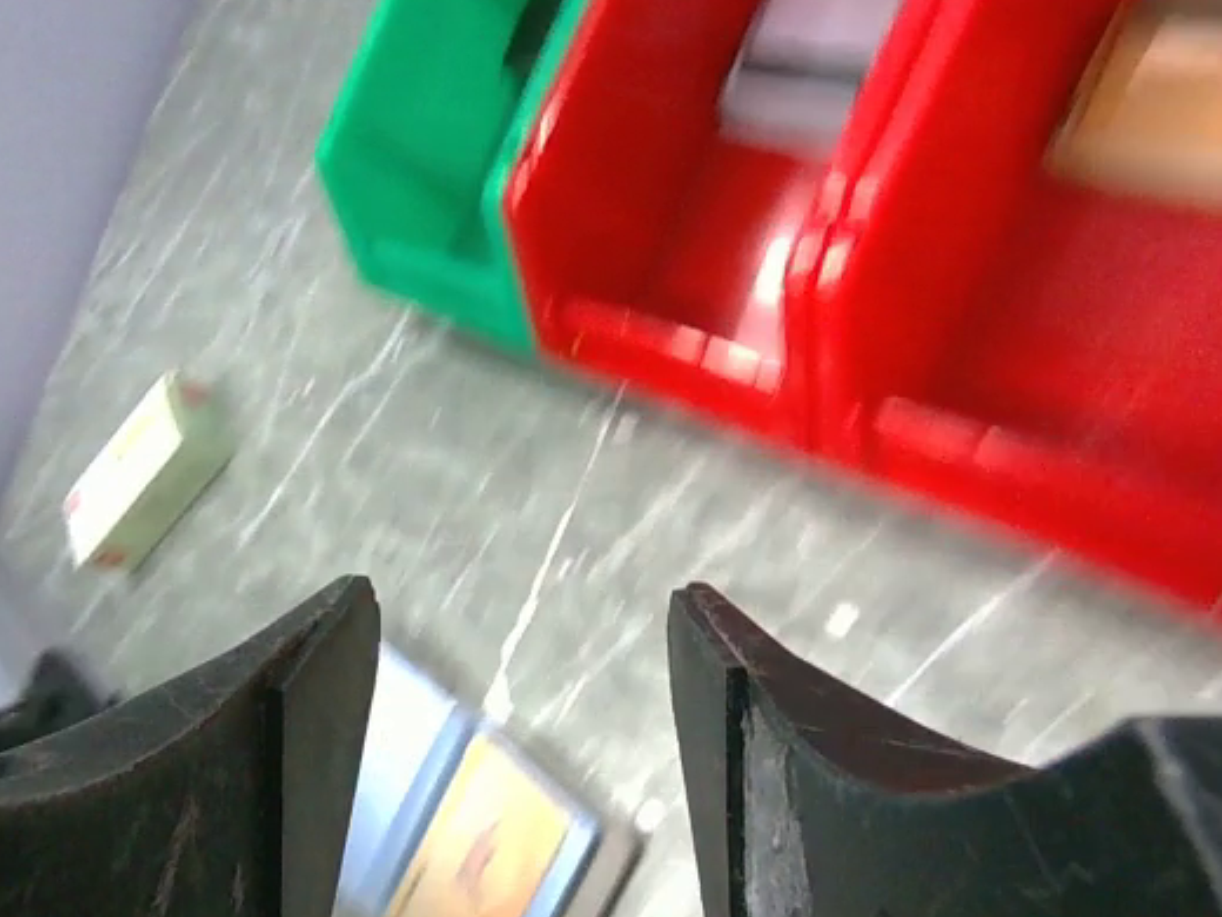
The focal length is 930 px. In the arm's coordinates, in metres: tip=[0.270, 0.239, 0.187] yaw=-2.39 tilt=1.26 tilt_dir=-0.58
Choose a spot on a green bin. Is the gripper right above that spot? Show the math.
Green bin: at (480, 10)
Spot straight below the gripper: (875, 675)
Gap right in the image ≈ -0.129 m
Gap up in the image ≈ 0.287 m
Image right, in the arm's axes = (cos(yaw), sin(yaw)) = (cos(-2.39), sin(-2.39)) = (-0.731, -0.683)
Image up, in the arm's axes = (-sin(yaw), cos(yaw)) = (0.683, -0.731)
Move = gap right × image right + gap up × image up = -0.129 × (-0.731, -0.683) + 0.287 × (0.683, -0.731) = (0.290, -0.122) m
Goal = tip + move = (0.270, 0.239) + (0.290, -0.122) = (0.560, 0.117) m
Length of the move = √(0.290² + (-0.122)²) = 0.315 m
Lined up (within 0.02 m)? 0.315 ≥ 0.02, so no
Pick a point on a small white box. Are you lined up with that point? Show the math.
Small white box: at (172, 445)
Spot straight below the gripper: (875, 675)
Gap right in the image ≈ -0.353 m
Gap up in the image ≈ 0.137 m
Image right, in the arm's axes = (cos(yaw), sin(yaw)) = (cos(-2.39), sin(-2.39)) = (-0.731, -0.683)
Image up, in the arm's axes = (-sin(yaw), cos(yaw)) = (0.683, -0.731)
Move = gap right × image right + gap up × image up = -0.353 × (-0.731, -0.683) + 0.137 × (0.683, -0.731) = (0.352, 0.141) m
Goal = tip + move = (0.270, 0.239) + (0.352, 0.141) = (0.622, 0.380) m
Length of the move = √(0.352² + 0.141²) = 0.379 m
Lined up (within 0.02 m)? 0.379 ≥ 0.02, so no
